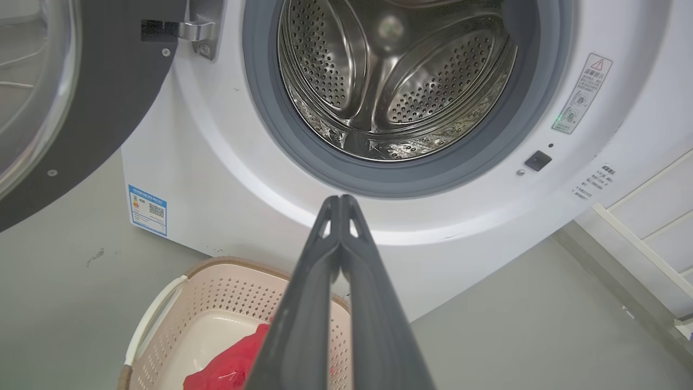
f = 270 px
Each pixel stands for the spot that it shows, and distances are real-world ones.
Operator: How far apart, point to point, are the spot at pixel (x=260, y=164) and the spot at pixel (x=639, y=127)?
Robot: 44.8 centimeters
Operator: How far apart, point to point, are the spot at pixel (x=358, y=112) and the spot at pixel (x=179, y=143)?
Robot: 49.5 centimeters
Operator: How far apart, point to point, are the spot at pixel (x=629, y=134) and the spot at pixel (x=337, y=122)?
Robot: 58.5 centimeters
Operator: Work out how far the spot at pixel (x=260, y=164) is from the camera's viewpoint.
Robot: 39.0 centimeters
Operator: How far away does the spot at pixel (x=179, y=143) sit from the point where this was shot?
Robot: 36.3 centimeters
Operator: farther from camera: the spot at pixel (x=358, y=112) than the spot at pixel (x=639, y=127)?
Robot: yes
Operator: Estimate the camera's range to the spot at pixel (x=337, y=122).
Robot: 74.2 centimeters
